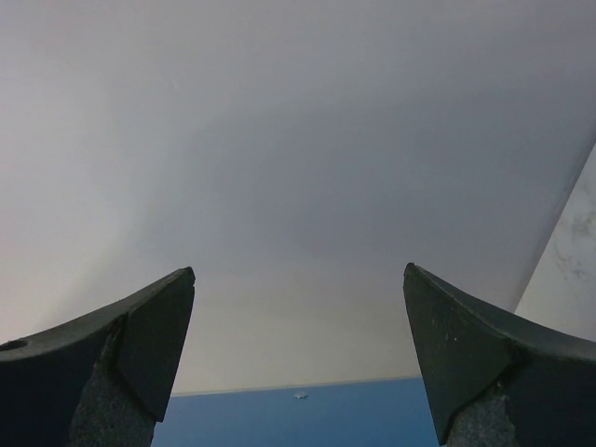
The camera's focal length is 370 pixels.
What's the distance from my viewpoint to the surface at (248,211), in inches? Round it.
14 in.
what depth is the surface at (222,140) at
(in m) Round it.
0.31 m.
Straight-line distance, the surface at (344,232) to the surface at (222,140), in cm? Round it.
16 cm.
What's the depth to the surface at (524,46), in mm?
261 mm.
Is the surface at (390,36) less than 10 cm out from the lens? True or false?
False.
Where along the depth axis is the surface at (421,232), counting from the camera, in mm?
385 mm.
